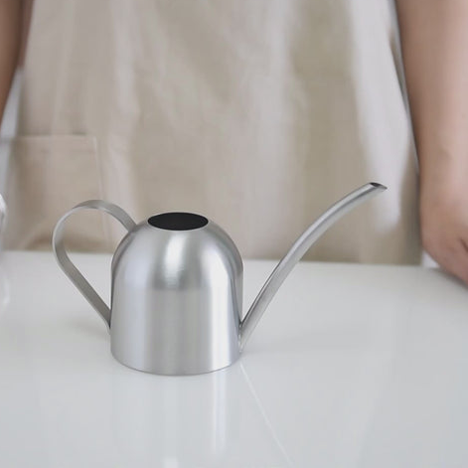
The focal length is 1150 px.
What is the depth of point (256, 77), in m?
1.23
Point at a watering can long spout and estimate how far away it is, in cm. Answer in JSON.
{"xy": [301, 250], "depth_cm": 92.4}
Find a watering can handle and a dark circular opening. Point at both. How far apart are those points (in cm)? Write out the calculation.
Watering can handle: pixel (69, 262), depth ≈ 97.5 cm
Dark circular opening: pixel (178, 221), depth ≈ 95.0 cm
Offset in the image plane ≈ 9.9 cm
Depth offset = 97.5 - 95.0 = 2.5 cm
Total distance = sqrt(offset in the image plane^2 + depth offset^2) = sqrt(9.9^2 + 2.5^2) = 10.2 cm
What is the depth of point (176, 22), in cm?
123.8
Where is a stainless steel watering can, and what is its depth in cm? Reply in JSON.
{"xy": [184, 287], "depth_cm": 90.1}
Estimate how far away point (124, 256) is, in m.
0.93
